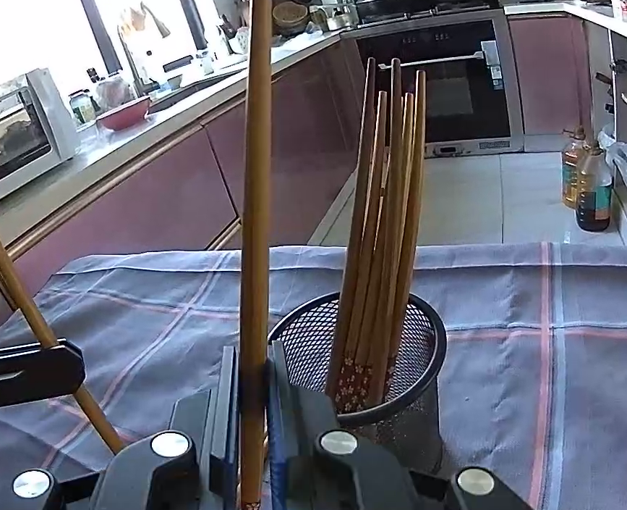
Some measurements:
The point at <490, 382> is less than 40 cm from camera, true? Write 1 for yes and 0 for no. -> 1
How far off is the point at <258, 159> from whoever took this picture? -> 9.4 cm
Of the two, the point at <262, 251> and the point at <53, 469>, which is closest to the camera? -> The point at <262, 251>
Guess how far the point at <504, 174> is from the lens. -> 204.3 cm
